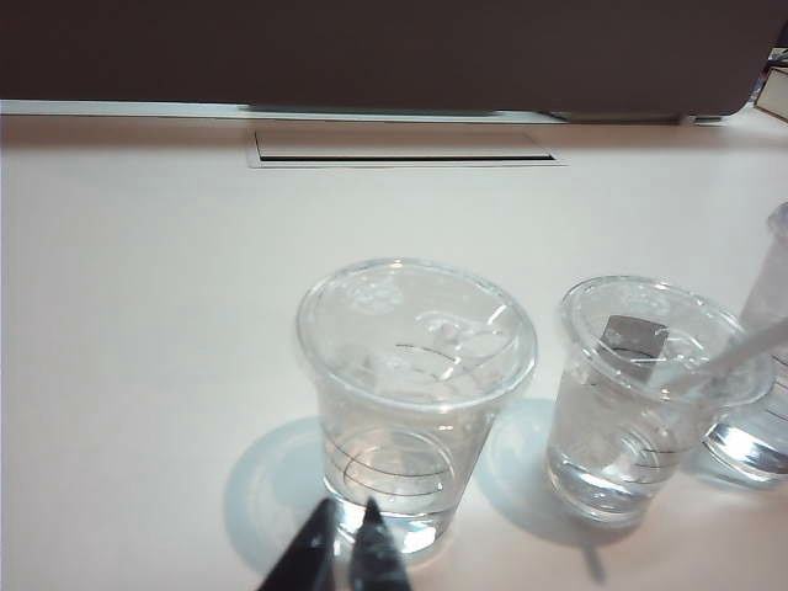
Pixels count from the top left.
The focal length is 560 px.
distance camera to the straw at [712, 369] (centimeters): 25.2
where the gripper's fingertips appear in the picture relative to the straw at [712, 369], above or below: below
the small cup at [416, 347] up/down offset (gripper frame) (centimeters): down: 4.3
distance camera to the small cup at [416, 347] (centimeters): 21.6
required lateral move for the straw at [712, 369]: right
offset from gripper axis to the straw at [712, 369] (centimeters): right: 14.6, then down: 7.1
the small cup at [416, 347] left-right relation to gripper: right
